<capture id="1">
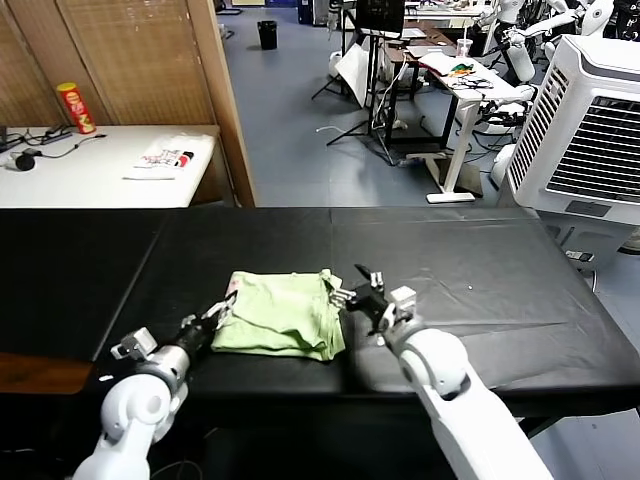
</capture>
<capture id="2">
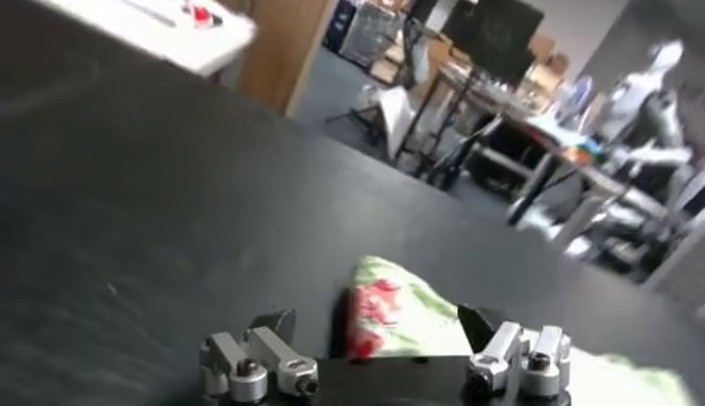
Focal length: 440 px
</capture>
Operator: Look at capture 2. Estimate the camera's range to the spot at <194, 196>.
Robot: 0.33 meters
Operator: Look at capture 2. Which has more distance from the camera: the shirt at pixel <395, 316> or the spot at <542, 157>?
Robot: the spot at <542, 157>
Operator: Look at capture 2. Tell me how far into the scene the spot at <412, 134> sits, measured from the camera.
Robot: 3.44 meters
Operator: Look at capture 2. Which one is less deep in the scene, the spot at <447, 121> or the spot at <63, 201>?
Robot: the spot at <63, 201>
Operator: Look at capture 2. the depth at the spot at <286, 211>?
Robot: 0.37 meters
